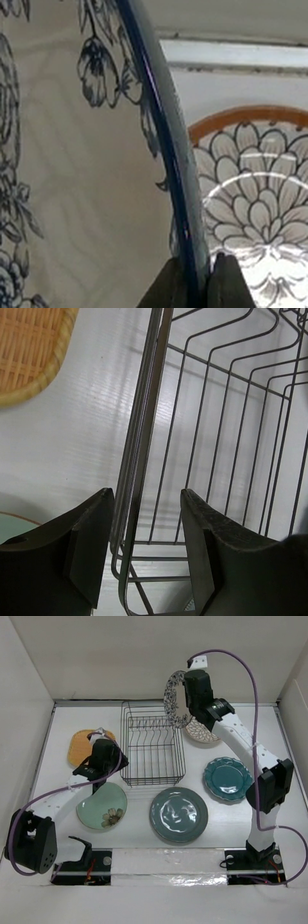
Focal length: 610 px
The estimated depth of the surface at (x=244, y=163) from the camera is 458 mm.
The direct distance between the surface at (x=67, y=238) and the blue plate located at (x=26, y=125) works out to 45 mm.
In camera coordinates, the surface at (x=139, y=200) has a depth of 170 mm.
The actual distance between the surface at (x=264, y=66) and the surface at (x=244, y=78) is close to 26 mm.
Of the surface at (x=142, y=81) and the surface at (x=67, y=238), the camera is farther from the surface at (x=67, y=238).
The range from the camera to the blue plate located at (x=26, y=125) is 229 mm.
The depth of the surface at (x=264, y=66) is 514 mm.
